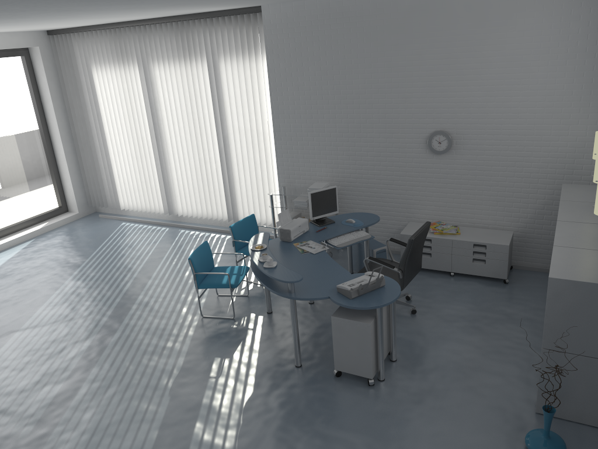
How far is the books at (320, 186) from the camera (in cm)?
679.7
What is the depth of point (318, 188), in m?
6.792
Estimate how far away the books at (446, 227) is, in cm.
620.5
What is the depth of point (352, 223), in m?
5.915
